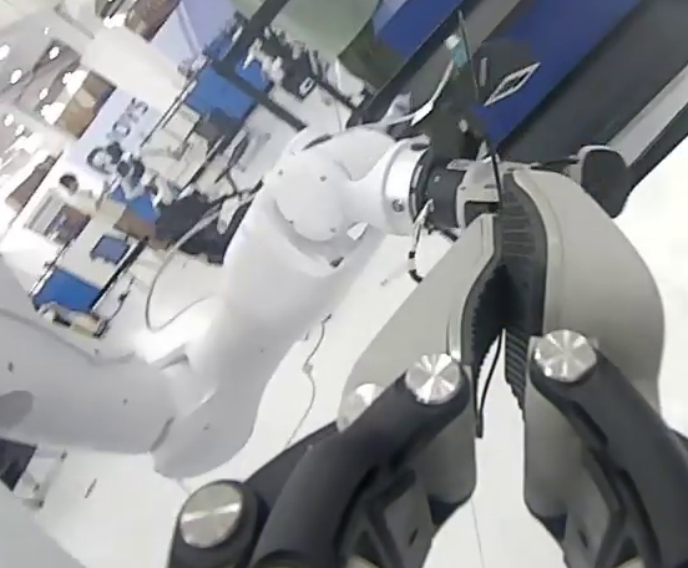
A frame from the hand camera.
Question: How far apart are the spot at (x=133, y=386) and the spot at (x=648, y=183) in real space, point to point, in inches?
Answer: About 22.0 inches, straight-line.

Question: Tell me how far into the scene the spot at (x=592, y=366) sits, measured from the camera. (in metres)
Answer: Estimated at 0.086 metres.

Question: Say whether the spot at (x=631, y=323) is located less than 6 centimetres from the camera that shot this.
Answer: no

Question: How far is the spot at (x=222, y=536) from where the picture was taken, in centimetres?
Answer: Its depth is about 7.7 centimetres.

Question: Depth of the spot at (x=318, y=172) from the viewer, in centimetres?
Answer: It's 49.7 centimetres away.

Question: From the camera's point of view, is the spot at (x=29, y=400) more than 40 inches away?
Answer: no

